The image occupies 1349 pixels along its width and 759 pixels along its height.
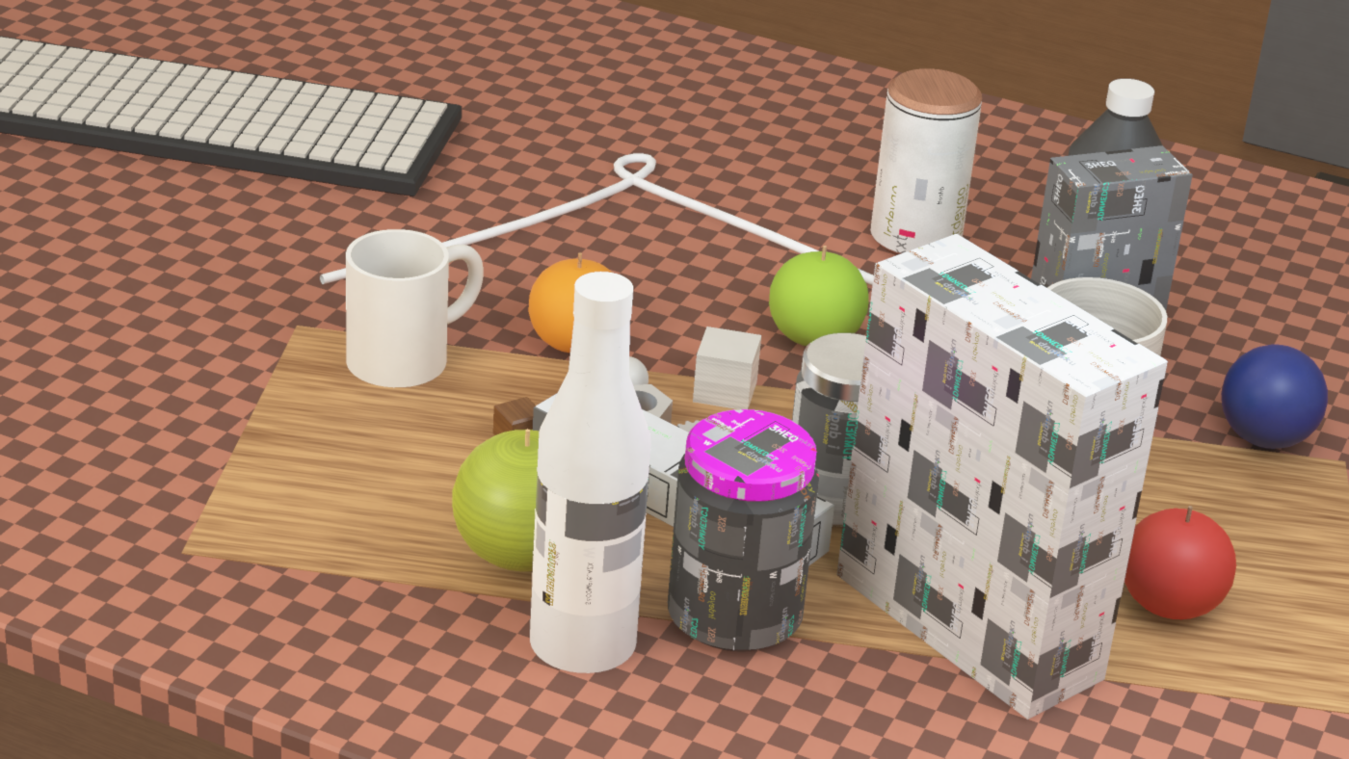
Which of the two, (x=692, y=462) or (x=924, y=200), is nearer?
(x=692, y=462)

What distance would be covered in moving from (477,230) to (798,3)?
273.7 centimetres

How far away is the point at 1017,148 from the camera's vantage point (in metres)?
2.019

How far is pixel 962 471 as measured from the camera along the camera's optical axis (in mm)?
1417

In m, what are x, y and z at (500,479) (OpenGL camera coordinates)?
(-0.098, -0.056, -1.477)

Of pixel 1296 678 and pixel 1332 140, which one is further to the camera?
pixel 1332 140

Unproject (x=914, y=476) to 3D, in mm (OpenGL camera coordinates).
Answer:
(133, -54, -1450)

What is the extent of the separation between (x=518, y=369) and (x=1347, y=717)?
1.873ft

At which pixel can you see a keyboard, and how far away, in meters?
(222, 117), 1.941 meters

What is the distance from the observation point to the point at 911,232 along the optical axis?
1.848 meters

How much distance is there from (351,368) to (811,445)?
0.381 m

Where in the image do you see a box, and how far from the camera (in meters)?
(996, 470), 1.394 meters

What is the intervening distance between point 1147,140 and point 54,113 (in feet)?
2.609

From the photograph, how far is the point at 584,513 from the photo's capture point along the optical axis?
4.553 feet

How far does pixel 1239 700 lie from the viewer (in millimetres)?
1465

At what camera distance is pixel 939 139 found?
1.807 meters

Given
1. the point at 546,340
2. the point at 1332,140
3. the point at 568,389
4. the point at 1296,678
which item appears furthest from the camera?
the point at 1332,140

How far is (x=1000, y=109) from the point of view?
207.5 cm

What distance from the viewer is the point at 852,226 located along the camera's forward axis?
1897 millimetres
